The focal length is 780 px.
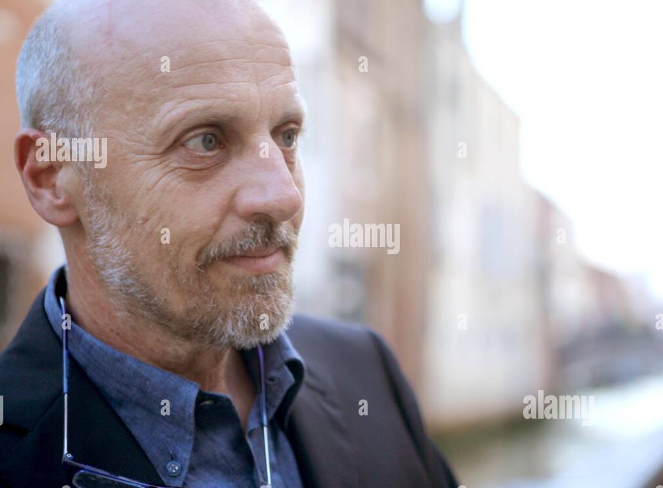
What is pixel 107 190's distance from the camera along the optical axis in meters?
1.46

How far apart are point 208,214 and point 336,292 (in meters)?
10.9

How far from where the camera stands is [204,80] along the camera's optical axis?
140cm

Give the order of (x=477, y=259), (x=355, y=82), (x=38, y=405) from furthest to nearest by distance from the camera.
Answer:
(x=477, y=259)
(x=355, y=82)
(x=38, y=405)

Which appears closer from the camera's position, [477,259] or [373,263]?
[373,263]

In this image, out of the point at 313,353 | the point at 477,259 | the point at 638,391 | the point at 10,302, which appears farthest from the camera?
the point at 638,391

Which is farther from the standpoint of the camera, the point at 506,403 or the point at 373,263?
the point at 506,403

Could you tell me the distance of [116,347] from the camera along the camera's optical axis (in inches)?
58.9

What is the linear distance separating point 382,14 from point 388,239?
13.9 feet

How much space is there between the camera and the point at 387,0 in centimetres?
1343

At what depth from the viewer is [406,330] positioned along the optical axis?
13659 mm

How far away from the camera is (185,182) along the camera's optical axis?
1.40 metres

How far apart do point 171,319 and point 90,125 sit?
0.38 meters

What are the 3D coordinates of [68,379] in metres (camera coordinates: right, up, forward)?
(-0.47, -0.24, 1.39)

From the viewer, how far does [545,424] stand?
28.0 m

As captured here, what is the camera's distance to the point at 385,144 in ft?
45.2

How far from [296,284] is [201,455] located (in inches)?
15.2

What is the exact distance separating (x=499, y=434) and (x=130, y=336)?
20909 millimetres

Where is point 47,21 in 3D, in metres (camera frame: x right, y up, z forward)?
(-0.54, 0.42, 1.52)

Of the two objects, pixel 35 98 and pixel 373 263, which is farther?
pixel 373 263

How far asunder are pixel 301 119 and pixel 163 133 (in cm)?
27

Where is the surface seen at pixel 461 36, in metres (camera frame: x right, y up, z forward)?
(2.93, 4.66, 17.51)

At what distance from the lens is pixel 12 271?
22.4 ft
